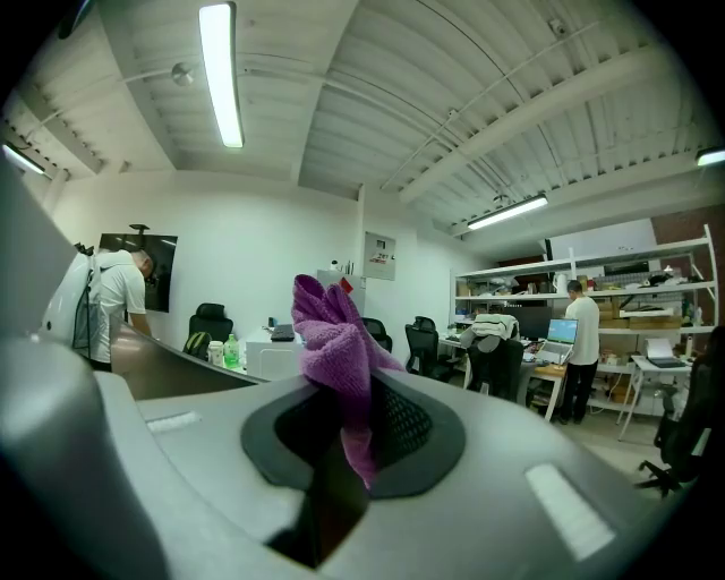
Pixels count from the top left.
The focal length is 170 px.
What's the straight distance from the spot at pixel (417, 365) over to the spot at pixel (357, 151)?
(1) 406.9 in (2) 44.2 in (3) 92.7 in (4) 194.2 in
3
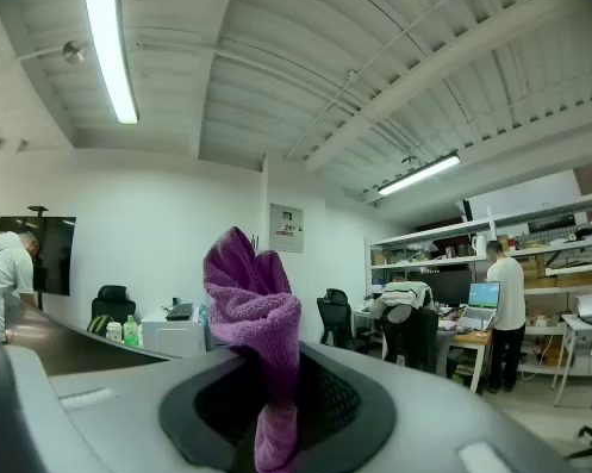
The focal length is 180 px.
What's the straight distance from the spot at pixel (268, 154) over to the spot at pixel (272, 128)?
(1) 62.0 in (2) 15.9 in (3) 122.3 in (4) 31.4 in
2
